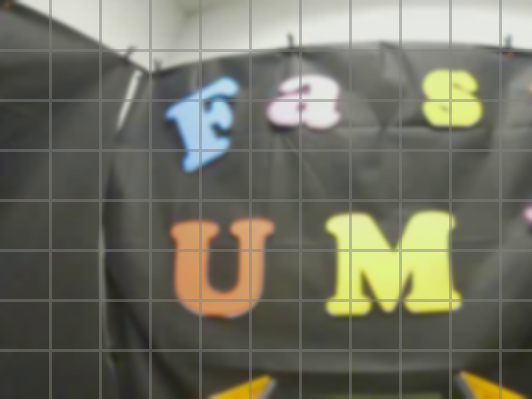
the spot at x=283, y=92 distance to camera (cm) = 122.3
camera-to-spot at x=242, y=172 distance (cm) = 111.4
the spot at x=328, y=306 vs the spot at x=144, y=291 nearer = spot at x=328, y=306
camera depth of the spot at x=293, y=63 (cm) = 128.1
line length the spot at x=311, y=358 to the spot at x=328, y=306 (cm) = 15.7
